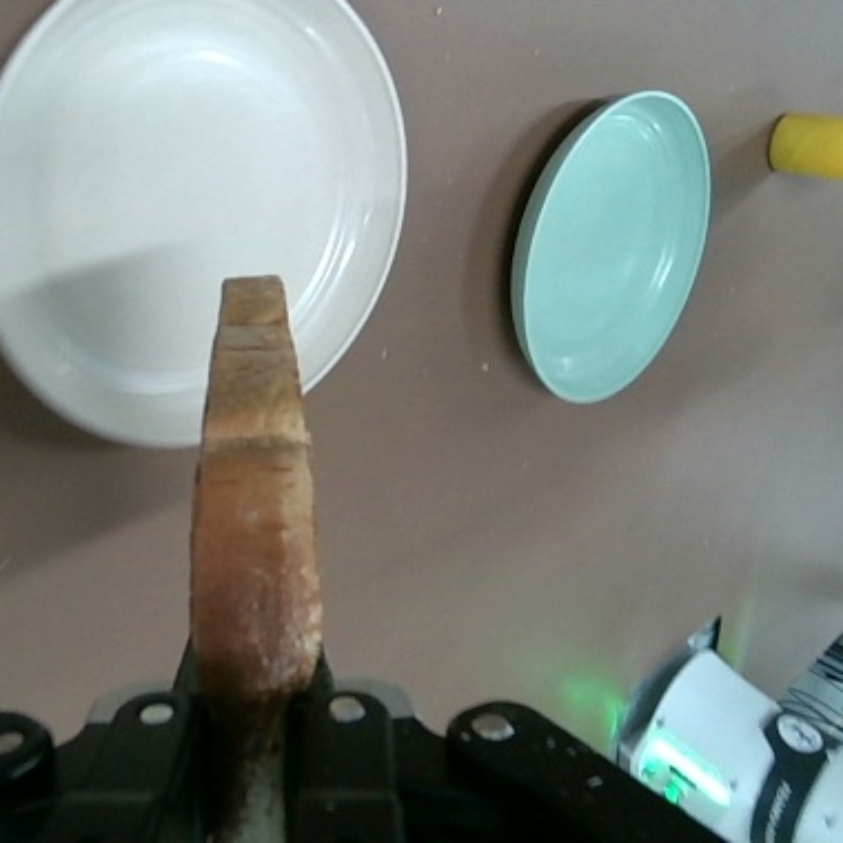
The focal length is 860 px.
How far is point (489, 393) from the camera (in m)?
0.545
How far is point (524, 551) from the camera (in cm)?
62.8
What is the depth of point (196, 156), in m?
0.352
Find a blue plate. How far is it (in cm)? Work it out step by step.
Pixel: (608, 249)
Edges: (568, 400), (651, 91)
Apparent span = sqrt((651 - 568)^2 + (400 - 91)^2) = 320 px
Actual span: about 20.3 cm
Distance = focal length * actual span / apparent span = 860 * 20.3 / 320 = 54.6 cm
